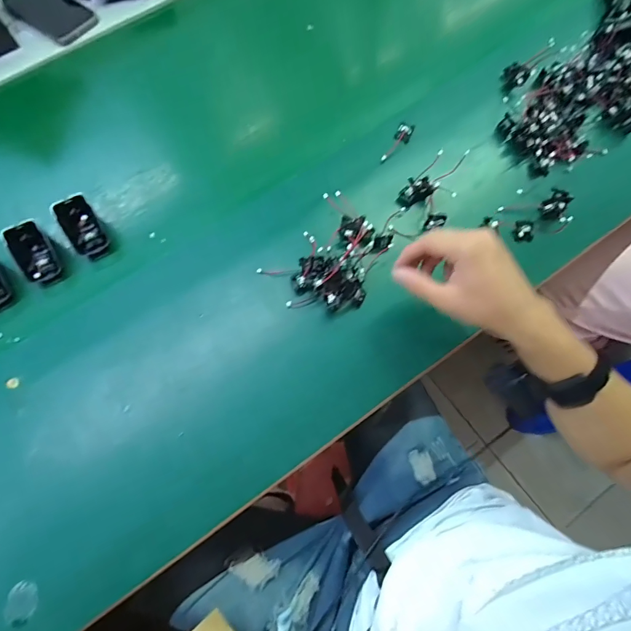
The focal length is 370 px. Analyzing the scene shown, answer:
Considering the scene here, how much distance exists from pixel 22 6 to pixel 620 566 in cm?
101.3

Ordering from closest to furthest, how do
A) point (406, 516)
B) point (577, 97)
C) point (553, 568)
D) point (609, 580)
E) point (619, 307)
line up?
point (609, 580) → point (553, 568) → point (406, 516) → point (577, 97) → point (619, 307)

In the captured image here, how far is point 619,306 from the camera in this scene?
583 mm

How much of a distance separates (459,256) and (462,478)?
32.6 cm

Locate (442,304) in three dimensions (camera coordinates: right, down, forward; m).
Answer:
(0.120, -0.010, 0.358)

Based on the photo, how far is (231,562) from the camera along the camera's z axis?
0.46m

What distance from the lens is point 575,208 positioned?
0.77m

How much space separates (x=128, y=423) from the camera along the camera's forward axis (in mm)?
405

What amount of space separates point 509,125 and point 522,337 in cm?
33.3

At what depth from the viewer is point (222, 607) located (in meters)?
0.44

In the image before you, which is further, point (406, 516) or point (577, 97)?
point (577, 97)

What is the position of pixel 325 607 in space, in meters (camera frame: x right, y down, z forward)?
(0.012, 0.360, 0.445)

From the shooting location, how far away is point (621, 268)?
552mm

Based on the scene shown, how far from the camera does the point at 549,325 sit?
34.0cm

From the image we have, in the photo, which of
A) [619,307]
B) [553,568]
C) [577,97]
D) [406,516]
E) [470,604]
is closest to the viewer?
[553,568]

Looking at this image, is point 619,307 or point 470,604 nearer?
point 470,604

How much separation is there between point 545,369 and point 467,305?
0.320ft

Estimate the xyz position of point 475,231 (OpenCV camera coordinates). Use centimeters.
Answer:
(14.1, -7.4, 33.6)

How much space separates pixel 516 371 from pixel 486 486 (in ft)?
0.67

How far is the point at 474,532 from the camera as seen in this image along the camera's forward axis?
41.4 centimetres

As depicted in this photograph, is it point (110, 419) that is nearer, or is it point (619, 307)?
point (110, 419)

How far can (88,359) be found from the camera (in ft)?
1.38

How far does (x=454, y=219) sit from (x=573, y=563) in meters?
0.40
